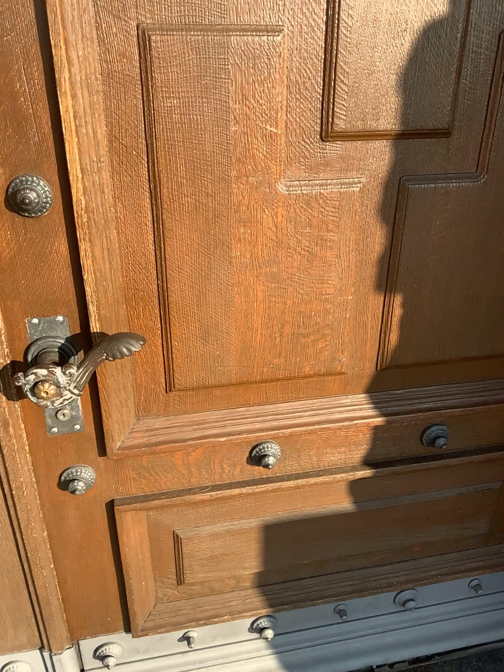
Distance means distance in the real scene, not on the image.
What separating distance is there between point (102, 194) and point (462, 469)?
959 millimetres

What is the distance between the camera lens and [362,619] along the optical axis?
138 cm

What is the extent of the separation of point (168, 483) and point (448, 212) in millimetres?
723

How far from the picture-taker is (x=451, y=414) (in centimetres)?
116

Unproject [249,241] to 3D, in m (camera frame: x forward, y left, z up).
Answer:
(0.91, 0.00, 0.14)

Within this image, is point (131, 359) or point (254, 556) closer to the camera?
point (131, 359)

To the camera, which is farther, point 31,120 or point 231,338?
point 231,338

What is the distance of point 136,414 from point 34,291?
30 centimetres

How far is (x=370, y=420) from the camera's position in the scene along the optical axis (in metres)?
1.10

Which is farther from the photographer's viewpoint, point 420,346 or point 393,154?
point 420,346

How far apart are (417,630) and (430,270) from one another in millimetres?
952

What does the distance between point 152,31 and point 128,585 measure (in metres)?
1.04

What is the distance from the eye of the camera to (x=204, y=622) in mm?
1259

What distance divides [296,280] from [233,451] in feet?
1.20

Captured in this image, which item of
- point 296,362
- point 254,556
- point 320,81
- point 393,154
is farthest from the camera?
point 254,556

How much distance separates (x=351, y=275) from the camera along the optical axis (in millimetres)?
982

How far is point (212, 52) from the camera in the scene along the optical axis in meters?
0.78

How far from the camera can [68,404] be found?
0.93 metres

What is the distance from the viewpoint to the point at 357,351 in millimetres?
1063

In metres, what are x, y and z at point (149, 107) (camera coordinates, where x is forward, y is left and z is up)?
(0.82, 0.15, 0.32)

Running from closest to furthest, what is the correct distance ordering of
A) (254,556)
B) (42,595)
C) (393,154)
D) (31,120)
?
(31,120) → (393,154) → (42,595) → (254,556)

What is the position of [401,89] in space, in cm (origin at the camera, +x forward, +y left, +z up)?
(86, -23, 37)

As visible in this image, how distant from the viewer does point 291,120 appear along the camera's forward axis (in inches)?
33.7
